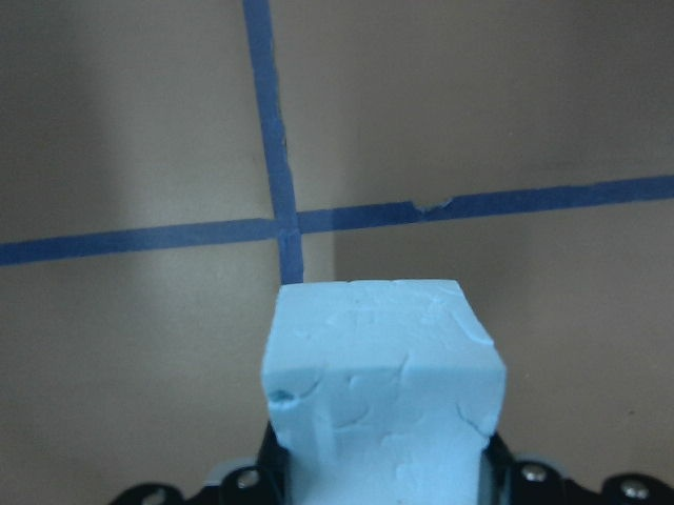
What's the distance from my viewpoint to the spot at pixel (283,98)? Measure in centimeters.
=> 19.4cm
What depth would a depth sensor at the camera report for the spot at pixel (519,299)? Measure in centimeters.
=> 21.6cm
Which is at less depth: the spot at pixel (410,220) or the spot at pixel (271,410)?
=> The spot at pixel (271,410)
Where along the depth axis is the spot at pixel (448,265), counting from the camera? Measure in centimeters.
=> 21.2cm
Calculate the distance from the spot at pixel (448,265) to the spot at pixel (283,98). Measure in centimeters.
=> 9.8cm
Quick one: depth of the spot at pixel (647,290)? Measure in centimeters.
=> 21.4cm
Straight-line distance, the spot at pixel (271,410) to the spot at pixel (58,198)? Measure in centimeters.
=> 15.1cm
